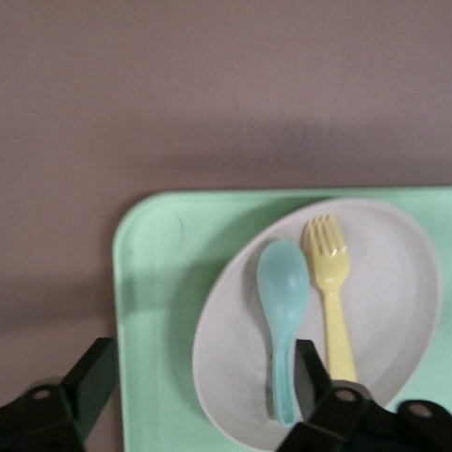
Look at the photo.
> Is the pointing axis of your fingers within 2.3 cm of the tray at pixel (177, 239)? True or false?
false
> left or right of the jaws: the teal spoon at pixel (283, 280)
I'm going with right.
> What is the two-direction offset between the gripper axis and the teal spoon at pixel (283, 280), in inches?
It's 1.8 in right and 1.0 in up.
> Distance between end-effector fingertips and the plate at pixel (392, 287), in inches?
approx 6.8 in
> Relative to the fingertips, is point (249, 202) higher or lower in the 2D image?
Point (249, 202) is higher in the 2D image.
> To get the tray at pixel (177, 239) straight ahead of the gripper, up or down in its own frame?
You'd move up.
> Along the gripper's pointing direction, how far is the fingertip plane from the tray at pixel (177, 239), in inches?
2.6 in forward.
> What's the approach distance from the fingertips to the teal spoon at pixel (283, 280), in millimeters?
About 68 mm along the axis.
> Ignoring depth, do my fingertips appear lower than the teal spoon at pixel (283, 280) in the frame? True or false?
True.
